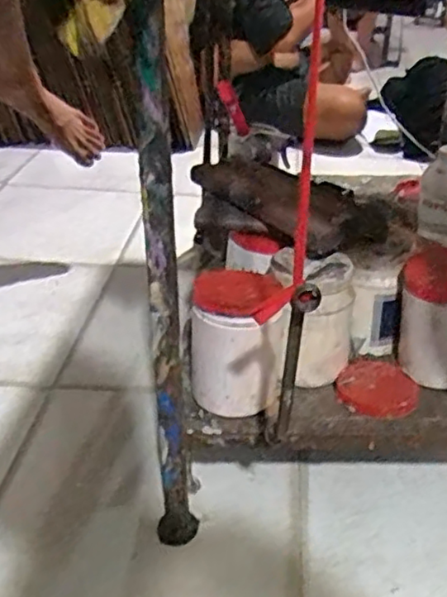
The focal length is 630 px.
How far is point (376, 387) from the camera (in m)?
0.774
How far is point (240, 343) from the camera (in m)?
0.680
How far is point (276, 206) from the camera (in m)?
0.815
